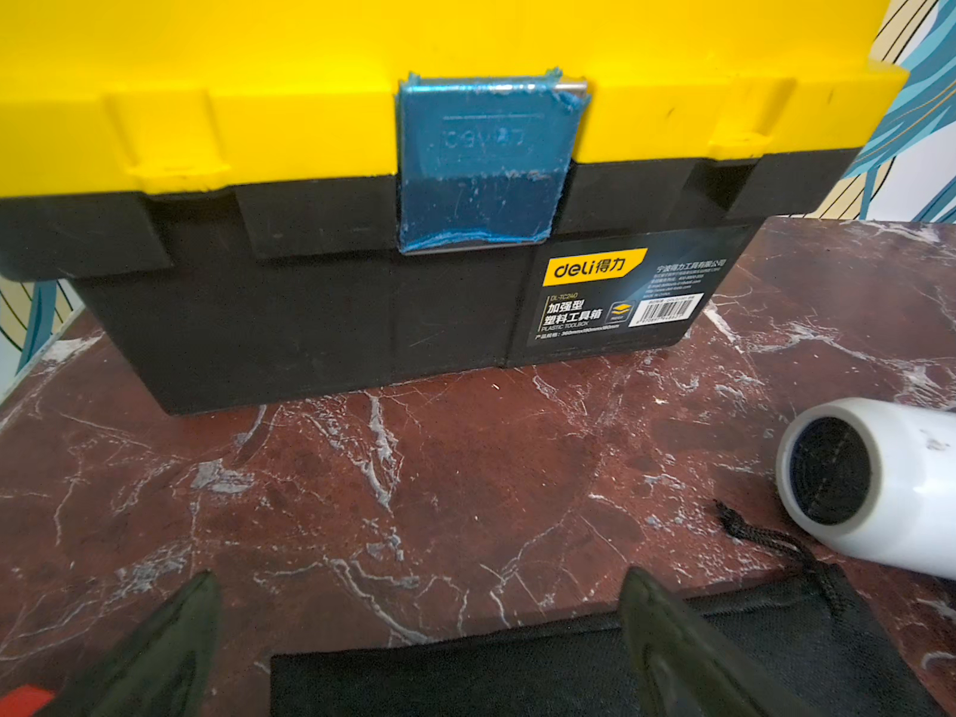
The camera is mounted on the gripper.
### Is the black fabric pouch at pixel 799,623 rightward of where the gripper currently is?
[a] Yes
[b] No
[a]

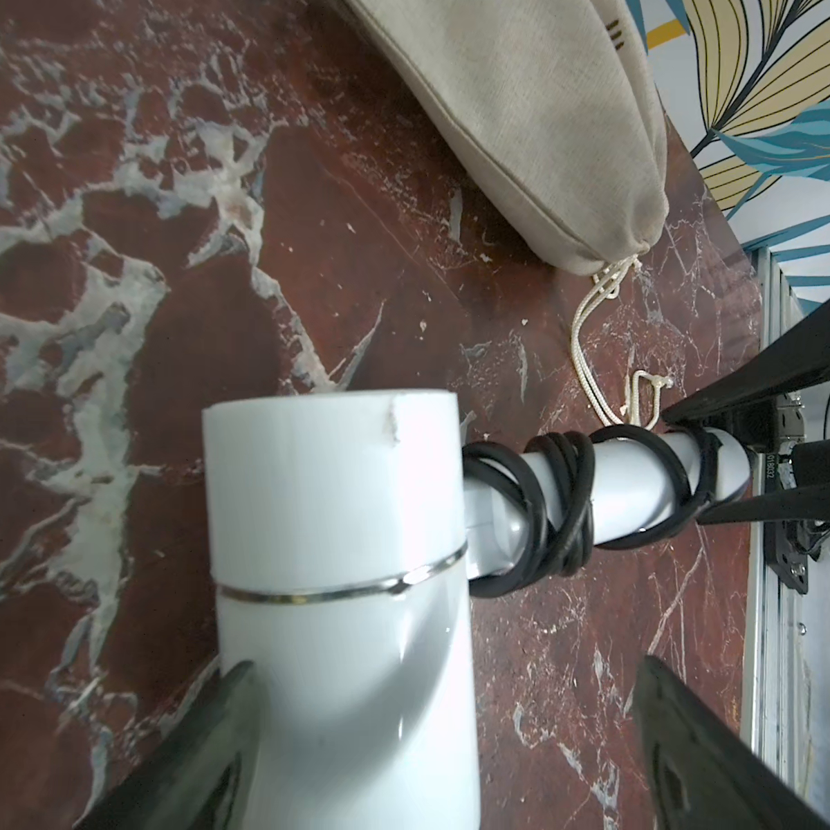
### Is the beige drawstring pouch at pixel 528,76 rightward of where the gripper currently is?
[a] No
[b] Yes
[b]

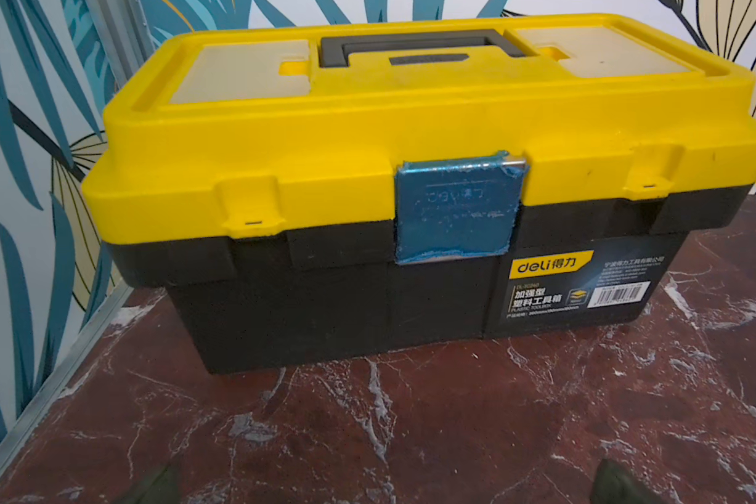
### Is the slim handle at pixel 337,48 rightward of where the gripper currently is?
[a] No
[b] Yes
[a]

